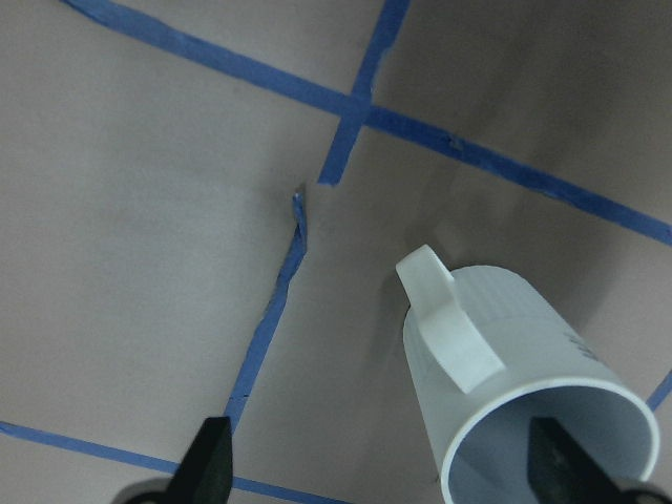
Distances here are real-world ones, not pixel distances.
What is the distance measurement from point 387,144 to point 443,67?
0.132 feet

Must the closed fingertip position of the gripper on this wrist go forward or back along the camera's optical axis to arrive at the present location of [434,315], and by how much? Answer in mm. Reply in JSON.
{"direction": "forward", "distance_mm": 21}

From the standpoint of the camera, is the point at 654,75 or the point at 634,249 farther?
the point at 634,249

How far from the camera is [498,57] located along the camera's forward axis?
0.212m

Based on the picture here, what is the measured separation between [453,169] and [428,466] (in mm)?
194

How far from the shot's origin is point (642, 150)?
0.768ft

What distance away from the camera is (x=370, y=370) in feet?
0.909

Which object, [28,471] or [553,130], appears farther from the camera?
[28,471]

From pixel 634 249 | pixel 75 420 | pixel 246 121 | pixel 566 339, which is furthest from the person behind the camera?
pixel 75 420

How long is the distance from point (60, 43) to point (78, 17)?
0.044 ft

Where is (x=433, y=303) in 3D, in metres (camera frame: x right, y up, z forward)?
(0.036, -0.019, 0.187)

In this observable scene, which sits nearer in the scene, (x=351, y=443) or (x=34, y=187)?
(x=34, y=187)

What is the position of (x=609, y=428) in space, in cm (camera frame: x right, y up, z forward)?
(11.3, -7.3, 20.2)

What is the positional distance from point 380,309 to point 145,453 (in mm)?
168

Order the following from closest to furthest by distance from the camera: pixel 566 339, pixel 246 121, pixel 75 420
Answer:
pixel 566 339 → pixel 246 121 → pixel 75 420

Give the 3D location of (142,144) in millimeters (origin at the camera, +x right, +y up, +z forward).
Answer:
(-88, 49, 218)

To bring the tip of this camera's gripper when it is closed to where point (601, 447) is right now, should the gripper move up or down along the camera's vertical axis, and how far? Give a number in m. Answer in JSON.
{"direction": "down", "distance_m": 0.025}

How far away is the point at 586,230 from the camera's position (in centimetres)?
25.0

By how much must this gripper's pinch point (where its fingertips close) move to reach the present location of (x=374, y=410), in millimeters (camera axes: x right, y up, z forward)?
(9, -35, 129)

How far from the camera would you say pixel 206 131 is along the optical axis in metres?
0.217

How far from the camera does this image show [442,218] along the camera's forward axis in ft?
0.794

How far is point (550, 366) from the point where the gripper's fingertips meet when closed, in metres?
0.066

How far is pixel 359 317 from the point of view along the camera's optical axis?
26.2 centimetres

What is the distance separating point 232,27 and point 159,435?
8.91 inches

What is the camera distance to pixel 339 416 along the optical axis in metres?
0.290

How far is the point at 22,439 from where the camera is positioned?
28.1 centimetres

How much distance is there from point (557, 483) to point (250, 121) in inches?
6.99
